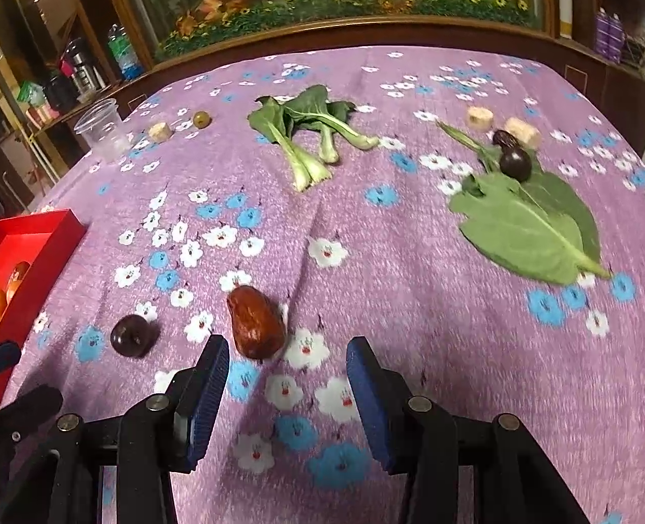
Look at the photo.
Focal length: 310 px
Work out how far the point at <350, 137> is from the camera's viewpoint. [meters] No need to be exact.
0.27

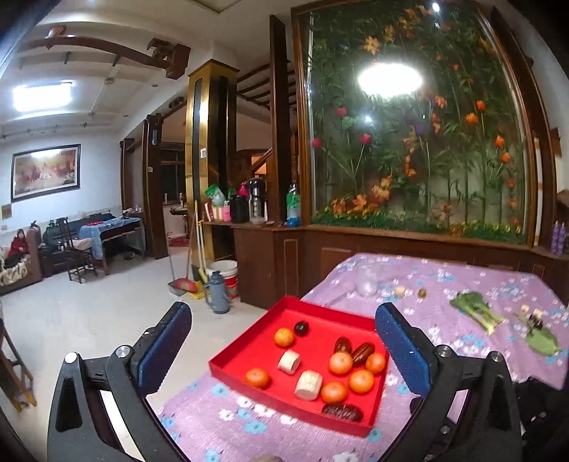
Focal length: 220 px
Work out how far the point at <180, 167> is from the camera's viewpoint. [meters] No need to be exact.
4.76

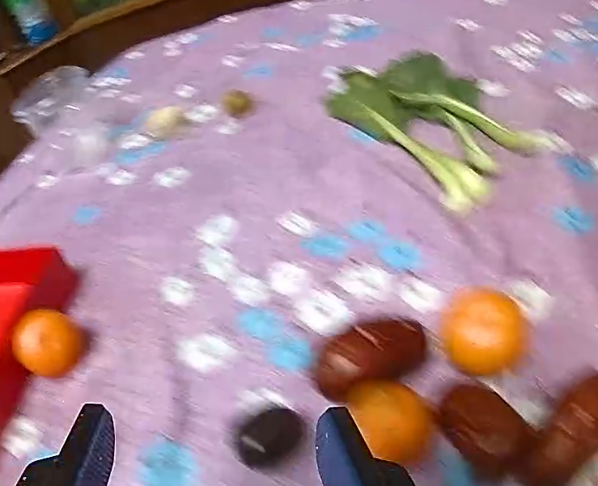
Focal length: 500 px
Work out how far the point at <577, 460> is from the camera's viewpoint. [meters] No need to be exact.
0.14

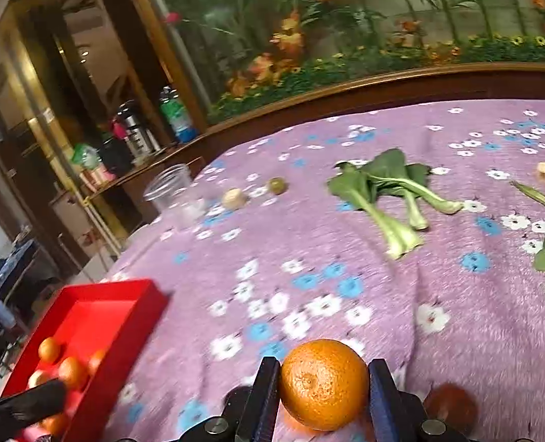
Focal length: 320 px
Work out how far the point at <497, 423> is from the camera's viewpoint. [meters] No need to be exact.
0.10

